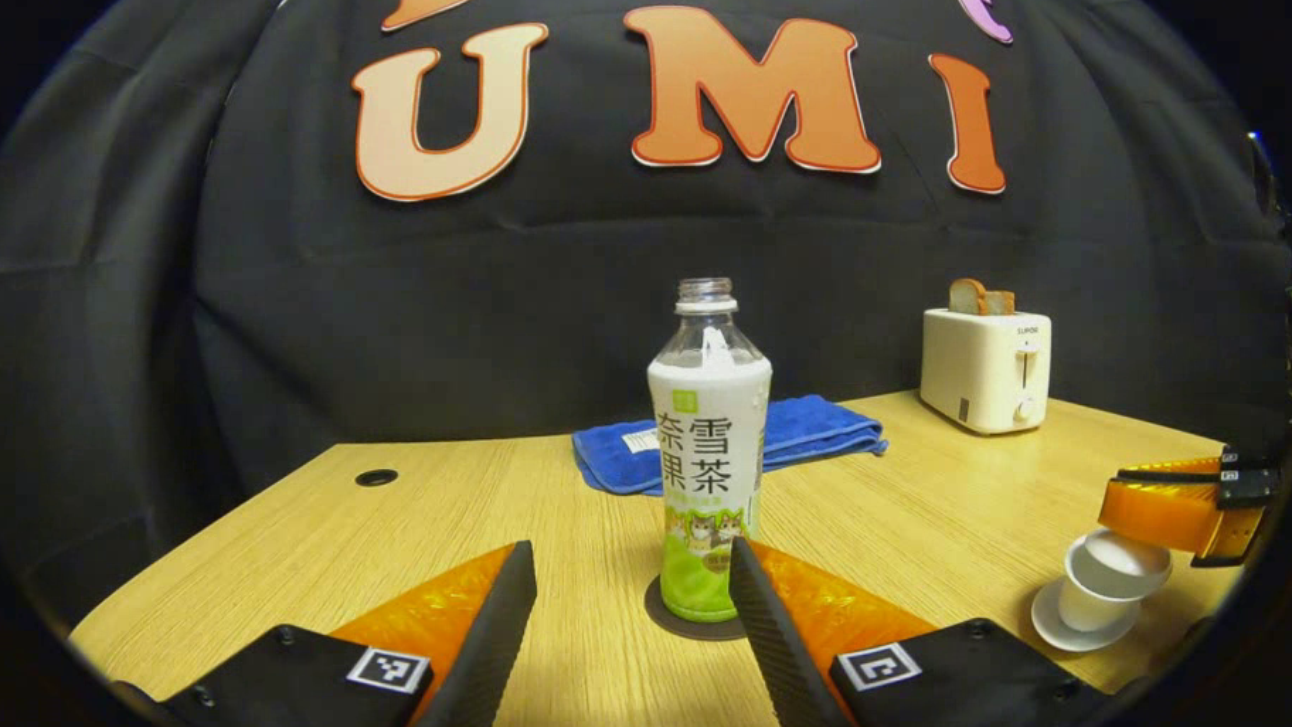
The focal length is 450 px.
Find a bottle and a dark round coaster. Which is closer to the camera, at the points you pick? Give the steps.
Bottle: pixel (713, 370), depth ≈ 19.8 cm
Dark round coaster: pixel (706, 632), depth ≈ 21.8 cm
Comparison: 19.8 < 21.8
Closer to the camera: bottle
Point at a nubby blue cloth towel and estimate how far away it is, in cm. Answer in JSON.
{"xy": [813, 427], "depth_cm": 50.6}
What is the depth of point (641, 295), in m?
0.61
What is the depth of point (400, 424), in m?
0.64
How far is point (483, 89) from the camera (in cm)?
54.8
